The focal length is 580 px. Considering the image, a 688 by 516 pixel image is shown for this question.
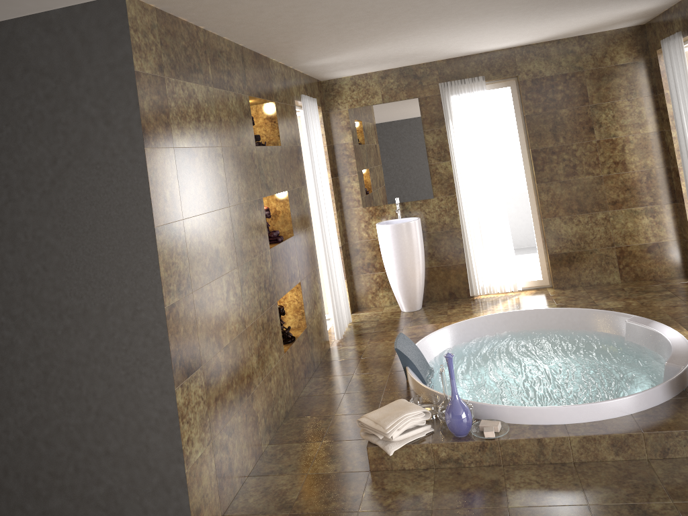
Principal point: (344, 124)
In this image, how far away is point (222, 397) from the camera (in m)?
2.97

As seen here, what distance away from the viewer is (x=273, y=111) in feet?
15.2

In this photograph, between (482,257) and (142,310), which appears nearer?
(142,310)

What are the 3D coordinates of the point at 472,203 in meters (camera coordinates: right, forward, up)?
(1.33, 6.00, -0.82)

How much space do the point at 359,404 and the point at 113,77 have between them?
2623mm

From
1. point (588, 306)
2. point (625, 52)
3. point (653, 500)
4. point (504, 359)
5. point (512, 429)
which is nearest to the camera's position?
point (653, 500)

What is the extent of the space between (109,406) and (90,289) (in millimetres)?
523

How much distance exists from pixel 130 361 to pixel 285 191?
2.12 m

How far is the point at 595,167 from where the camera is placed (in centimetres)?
582

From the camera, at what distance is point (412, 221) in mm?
5783

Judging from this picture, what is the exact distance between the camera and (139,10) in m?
2.76

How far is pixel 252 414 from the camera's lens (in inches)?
129

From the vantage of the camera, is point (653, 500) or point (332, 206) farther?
point (332, 206)

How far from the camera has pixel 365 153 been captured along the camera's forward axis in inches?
247

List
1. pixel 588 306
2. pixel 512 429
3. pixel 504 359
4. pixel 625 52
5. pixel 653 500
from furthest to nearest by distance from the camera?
pixel 625 52, pixel 588 306, pixel 504 359, pixel 512 429, pixel 653 500

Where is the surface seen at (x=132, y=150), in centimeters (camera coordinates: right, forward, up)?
(-96, 263, -12)

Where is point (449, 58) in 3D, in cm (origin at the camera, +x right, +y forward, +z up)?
(112, 614, 69)

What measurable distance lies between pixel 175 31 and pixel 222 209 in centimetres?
103

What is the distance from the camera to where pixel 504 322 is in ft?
15.1

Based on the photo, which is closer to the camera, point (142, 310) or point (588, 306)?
point (142, 310)

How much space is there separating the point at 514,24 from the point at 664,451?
314 cm

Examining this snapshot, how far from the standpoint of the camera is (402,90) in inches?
245

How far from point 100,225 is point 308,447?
180 cm
